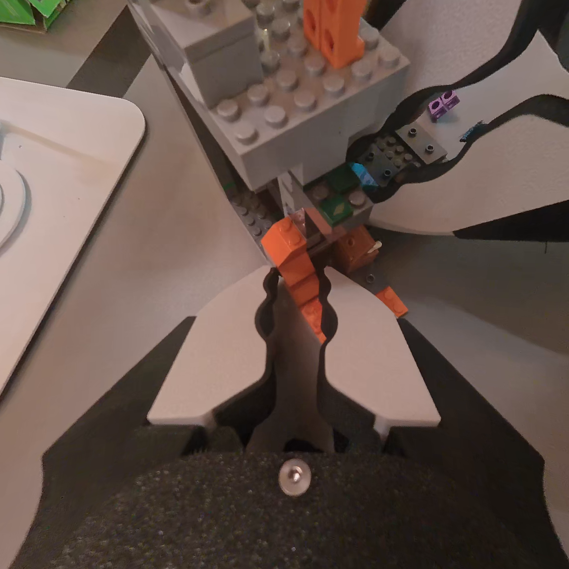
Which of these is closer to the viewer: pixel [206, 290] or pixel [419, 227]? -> Going with pixel [419, 227].
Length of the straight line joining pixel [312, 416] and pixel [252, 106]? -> Around 127mm.
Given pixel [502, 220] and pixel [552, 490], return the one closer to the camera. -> Pixel [502, 220] is nearer.
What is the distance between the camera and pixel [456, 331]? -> Maybe 136mm.
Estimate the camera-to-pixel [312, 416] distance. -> Close to 131mm.
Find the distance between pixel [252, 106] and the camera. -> 67mm, roughly.
